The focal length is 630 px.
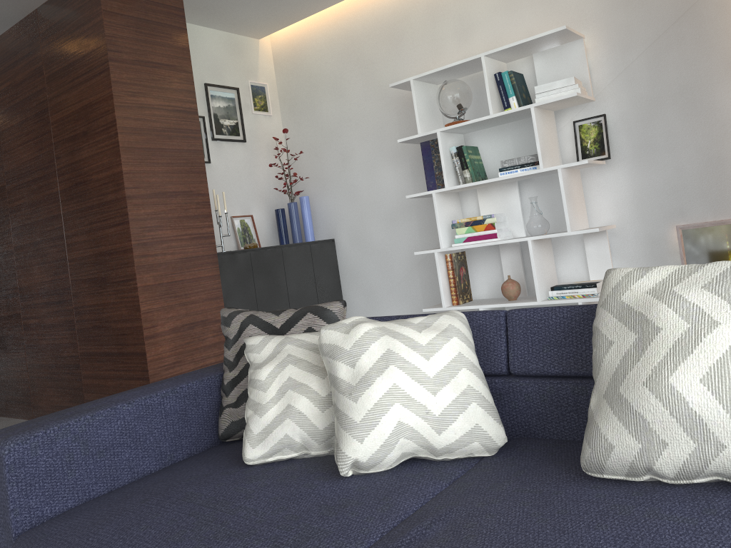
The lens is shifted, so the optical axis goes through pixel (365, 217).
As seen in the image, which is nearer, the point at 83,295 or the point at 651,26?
the point at 651,26

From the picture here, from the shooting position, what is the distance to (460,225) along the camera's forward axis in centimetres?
378

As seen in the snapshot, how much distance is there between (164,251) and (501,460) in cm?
255

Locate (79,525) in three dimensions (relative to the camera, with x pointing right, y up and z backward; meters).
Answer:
(-0.62, -0.67, -1.37)

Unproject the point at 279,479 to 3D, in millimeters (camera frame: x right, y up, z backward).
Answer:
(-196, -598, -1439)

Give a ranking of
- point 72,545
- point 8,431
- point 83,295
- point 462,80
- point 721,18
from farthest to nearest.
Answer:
point 462,80 > point 83,295 > point 721,18 > point 8,431 > point 72,545

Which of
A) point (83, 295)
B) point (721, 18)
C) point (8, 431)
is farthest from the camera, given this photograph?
point (83, 295)

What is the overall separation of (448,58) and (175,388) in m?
2.93

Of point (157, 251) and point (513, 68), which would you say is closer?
point (157, 251)

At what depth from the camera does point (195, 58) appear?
4427mm

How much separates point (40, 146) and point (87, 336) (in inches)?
48.1

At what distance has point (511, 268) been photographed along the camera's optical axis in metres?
3.85

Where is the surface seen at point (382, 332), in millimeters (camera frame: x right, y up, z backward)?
(43, -284, -1566)

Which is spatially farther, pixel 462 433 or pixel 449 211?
pixel 449 211

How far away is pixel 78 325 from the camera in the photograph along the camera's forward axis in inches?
147

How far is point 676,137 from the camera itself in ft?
10.8

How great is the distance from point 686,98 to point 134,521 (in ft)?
10.3

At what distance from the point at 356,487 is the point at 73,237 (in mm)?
2961

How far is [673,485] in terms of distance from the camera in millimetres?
1118

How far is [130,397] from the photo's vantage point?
1731mm

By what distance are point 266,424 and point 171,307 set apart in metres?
2.09

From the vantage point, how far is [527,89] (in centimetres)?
371

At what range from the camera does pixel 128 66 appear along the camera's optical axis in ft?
11.5
